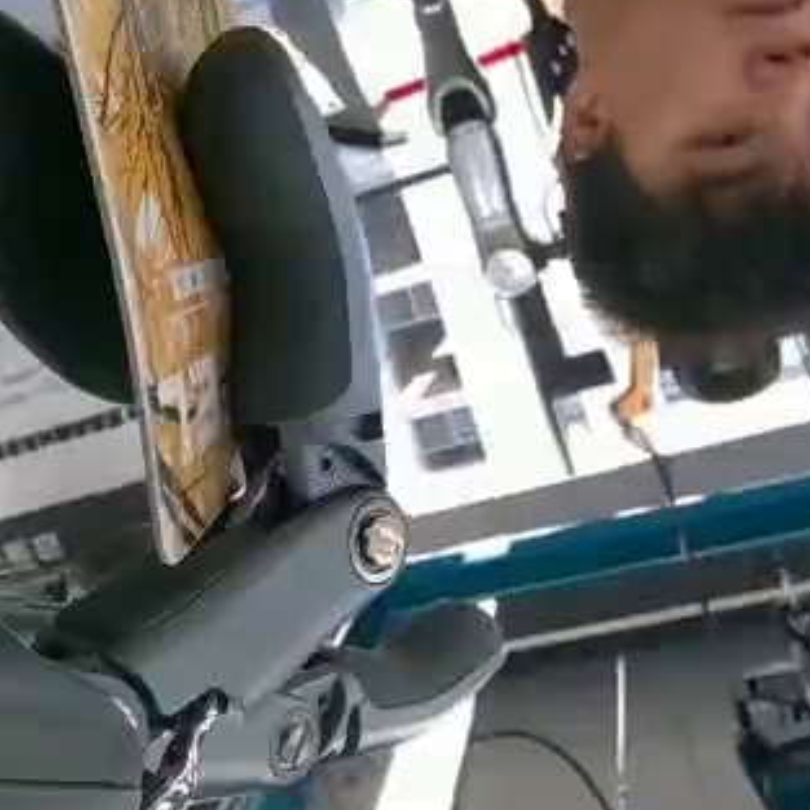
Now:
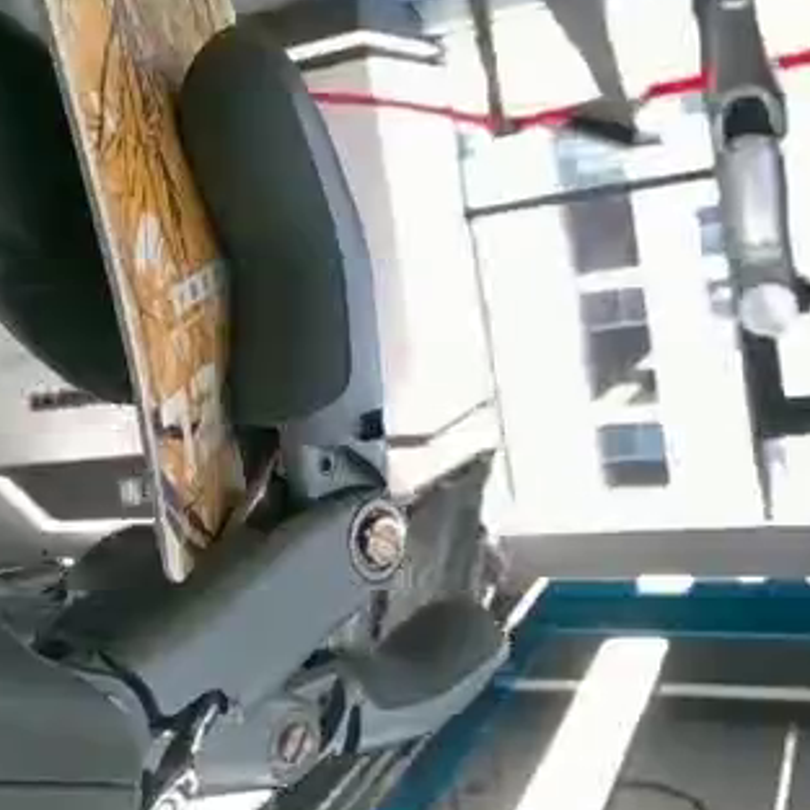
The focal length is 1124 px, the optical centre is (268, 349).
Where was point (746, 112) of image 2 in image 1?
[459, 101]
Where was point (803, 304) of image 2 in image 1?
[537, 263]
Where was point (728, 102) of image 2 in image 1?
[442, 94]
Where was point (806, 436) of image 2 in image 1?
[585, 390]
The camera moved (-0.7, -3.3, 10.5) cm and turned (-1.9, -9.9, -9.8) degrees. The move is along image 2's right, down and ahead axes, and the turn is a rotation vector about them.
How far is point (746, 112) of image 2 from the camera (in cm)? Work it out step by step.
Match in image 1: (459, 101)
Lens distortion: small
With the camera's turn undone = (459, 101) rotated by (1.9, 9.9, 9.8) degrees = (714, 104)
Shift in x = 714 - 746 = -32 px
Pixels from centre = 714 - 268 = 446 px
Depth = (focal length · move right - pixels from centre · move ahead) / shift = (1124 · (-0.7) - 446 · 10.5) / (-32) = (-786.8 - 4683) / (-32) = -5469.8 / (-32) = 170.9 cm
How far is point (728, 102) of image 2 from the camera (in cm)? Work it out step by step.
Match in image 1: (442, 94)
Lens distortion: small
With the camera's turn undone = (442, 94) rotated by (1.9, 9.9, 9.8) degrees = (697, 94)
Shift in x = 697 - 728 = -31 px
Pixels from centre = 697 - 268 = 429 px
Depth = (focal length · move right - pixels from centre · move ahead) / shift = (1124 · (-0.7) - 429 · 10.5) / (-31) = (-786.8 - 4504.5) / (-31) = -5291.3 / (-31) = 170.7 cm
